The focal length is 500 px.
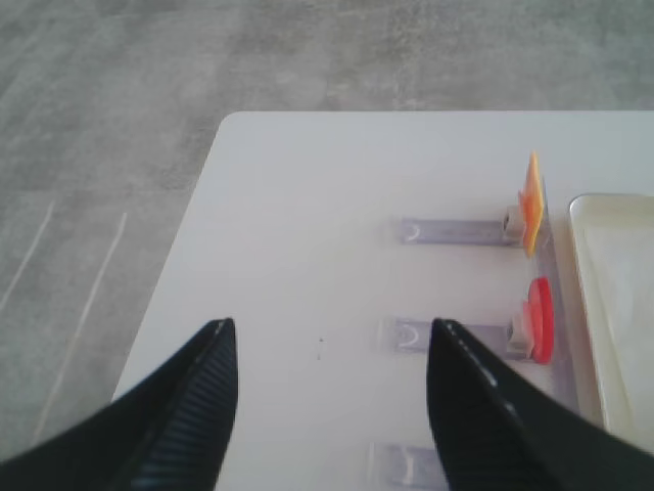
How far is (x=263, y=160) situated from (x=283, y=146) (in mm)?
37

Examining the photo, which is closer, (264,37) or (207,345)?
(207,345)

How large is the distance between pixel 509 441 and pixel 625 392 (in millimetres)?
479

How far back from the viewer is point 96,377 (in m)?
1.503

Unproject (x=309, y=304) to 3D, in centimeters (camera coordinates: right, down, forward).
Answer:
(-2.1, 9.0, 56.2)

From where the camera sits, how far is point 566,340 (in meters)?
0.496

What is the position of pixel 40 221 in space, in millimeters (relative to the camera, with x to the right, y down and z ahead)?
(-1102, -9, 1935)

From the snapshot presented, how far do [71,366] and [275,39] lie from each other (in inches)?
66.51

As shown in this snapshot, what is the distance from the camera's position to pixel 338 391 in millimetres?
499

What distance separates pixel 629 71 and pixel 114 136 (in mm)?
2113

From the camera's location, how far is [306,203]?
65.4 centimetres

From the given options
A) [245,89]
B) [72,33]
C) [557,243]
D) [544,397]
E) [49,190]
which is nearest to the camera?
[544,397]

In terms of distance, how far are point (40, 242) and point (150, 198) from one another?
424 mm

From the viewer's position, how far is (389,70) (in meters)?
2.190

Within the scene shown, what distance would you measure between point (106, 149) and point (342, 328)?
6.190 ft

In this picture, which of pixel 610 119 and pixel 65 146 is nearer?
pixel 610 119

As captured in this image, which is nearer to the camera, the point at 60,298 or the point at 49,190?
the point at 60,298

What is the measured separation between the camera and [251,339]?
54.7 cm

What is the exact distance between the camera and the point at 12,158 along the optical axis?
2185 mm

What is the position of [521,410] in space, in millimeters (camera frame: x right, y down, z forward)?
(30, 29, 78)

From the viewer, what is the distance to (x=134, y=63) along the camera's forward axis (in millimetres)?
2463

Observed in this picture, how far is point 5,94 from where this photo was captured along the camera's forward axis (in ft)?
8.131

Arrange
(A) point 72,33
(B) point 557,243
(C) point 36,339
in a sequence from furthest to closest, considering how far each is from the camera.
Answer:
(A) point 72,33 > (C) point 36,339 > (B) point 557,243
